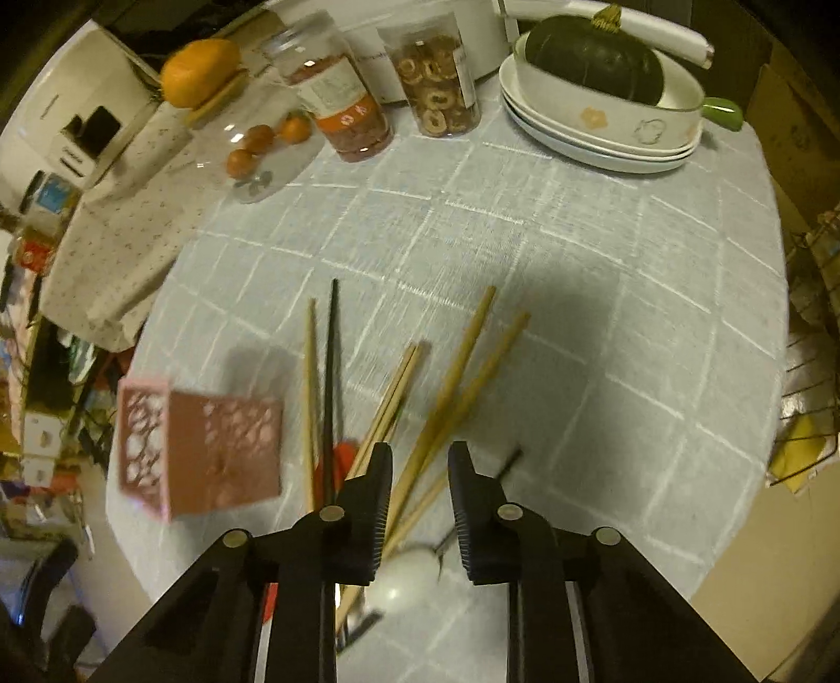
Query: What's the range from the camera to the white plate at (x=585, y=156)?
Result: The camera sees the white plate at (x=585, y=156) at a depth of 168 mm.
